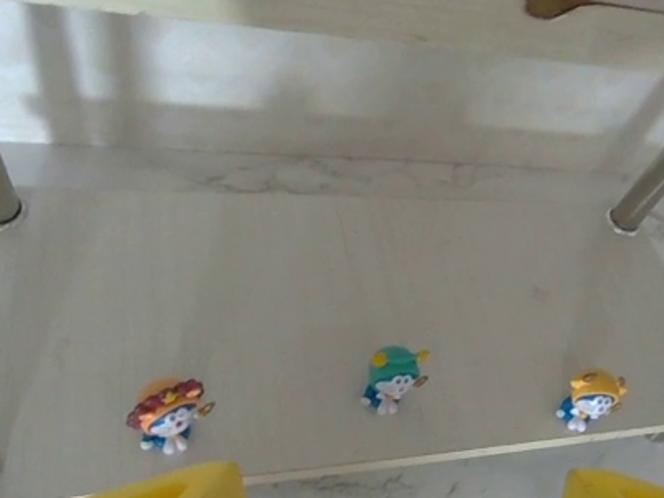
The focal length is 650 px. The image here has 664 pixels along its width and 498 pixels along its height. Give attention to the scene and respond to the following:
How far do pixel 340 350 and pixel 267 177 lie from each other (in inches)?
8.35

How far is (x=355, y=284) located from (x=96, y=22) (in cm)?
24.4

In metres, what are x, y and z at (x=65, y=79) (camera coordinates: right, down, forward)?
(-0.189, -0.119, 0.490)

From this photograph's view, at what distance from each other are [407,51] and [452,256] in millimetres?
167

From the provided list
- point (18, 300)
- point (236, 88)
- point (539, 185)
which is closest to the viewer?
point (18, 300)

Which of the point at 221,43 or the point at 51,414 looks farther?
the point at 221,43

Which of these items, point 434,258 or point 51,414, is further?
point 434,258

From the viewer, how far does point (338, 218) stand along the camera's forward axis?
0.464 metres

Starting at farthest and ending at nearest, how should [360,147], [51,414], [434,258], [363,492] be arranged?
[360,147], [434,258], [363,492], [51,414]

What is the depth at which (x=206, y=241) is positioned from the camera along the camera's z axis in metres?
0.428

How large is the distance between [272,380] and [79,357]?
0.344ft

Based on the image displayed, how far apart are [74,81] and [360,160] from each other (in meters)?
0.238

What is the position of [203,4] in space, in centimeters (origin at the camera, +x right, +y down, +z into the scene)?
(-2.3, -4.3, 12.1)

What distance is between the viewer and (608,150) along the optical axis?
0.641 m

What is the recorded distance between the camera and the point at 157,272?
1.331 ft

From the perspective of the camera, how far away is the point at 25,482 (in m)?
0.318

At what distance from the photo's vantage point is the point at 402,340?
0.411 meters

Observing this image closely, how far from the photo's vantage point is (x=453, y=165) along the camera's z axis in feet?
2.036

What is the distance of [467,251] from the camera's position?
0.469 m

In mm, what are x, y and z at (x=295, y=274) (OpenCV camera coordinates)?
(-23, 17, 426)

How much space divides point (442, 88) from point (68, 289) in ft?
1.084

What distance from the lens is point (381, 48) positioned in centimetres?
50.4

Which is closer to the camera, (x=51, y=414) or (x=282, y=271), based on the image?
(x=51, y=414)
